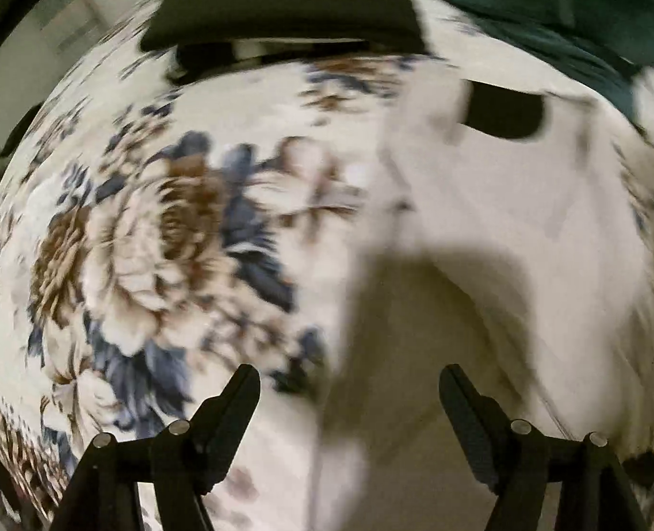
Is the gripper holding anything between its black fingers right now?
No, it looks empty
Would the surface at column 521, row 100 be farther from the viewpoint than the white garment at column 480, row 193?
yes
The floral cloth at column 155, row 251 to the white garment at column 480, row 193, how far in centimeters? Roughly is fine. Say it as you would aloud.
thirty-one centimetres
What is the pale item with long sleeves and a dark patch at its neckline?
A long-sleeved top
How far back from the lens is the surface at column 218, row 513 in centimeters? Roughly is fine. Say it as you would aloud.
fifteen centimetres
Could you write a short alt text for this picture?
A robot gripper hovers over a rumpled floral bedspread with several clothes laid on it.
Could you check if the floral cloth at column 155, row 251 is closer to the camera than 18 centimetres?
no
